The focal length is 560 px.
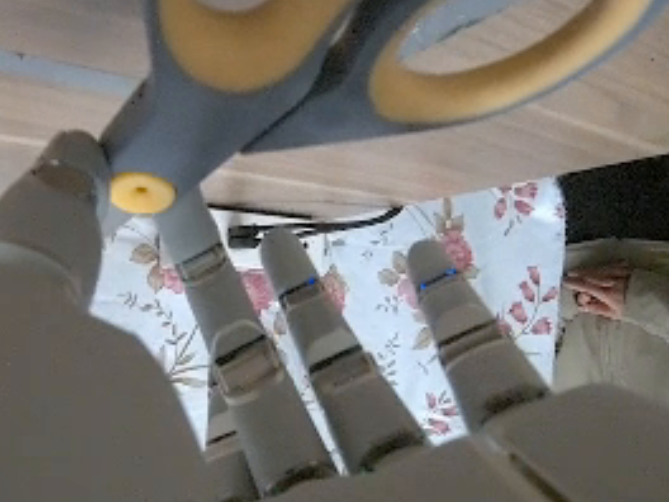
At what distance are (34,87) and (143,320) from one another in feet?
0.983

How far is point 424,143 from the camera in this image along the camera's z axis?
0.319 meters

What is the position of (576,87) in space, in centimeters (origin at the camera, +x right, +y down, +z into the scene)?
(8.9, -5.6, 25.3)

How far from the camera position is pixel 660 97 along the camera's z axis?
0.877 ft

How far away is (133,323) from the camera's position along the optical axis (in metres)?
0.484

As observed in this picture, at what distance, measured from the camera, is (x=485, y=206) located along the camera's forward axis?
702 millimetres

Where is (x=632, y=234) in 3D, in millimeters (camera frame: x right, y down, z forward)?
(563, -16, 1265)

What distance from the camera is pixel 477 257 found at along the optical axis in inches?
27.52

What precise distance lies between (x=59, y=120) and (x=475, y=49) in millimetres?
179

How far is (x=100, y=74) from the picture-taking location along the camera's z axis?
0.695 feet

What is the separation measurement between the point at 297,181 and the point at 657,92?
0.200 meters

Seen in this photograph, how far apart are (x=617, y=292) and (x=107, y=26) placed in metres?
1.180

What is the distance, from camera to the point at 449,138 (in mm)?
311

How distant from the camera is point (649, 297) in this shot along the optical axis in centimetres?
116.2

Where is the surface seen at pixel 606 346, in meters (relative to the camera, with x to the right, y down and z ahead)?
(0.512, 0.181, 1.215)

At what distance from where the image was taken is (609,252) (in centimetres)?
126.6
